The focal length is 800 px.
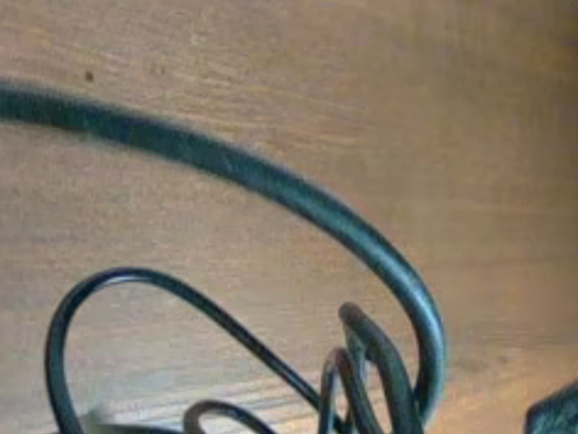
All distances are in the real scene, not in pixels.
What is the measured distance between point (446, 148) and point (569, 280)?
0.826 feet

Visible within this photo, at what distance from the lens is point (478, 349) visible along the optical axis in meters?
0.641

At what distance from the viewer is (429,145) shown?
612 mm

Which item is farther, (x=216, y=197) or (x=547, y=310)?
(x=547, y=310)

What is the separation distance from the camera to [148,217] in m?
0.422

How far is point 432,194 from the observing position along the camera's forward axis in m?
0.610

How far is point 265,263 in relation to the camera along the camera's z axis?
0.476 m

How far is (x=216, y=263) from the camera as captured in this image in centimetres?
45.1

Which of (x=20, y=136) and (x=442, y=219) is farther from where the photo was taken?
(x=442, y=219)

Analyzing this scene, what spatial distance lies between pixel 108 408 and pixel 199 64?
7.34 inches

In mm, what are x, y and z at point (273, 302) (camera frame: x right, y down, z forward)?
(-8, 51, 479)

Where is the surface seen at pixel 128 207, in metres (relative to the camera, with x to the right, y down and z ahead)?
(-0.076, -0.004, 0.414)

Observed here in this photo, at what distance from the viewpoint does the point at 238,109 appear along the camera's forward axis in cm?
47.3

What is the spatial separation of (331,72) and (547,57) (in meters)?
0.345

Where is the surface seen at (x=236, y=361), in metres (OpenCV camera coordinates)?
(-0.028, 0.081, 0.455)

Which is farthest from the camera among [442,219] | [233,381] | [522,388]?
[522,388]

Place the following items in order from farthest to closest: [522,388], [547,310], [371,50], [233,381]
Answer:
[547,310] > [522,388] > [371,50] > [233,381]

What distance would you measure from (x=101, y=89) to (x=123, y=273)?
8.9 cm

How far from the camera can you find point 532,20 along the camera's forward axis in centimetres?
76.2

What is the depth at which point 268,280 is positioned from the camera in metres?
0.477

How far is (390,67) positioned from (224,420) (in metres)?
0.282

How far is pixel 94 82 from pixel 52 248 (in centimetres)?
8.3

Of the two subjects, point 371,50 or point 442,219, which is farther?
point 442,219
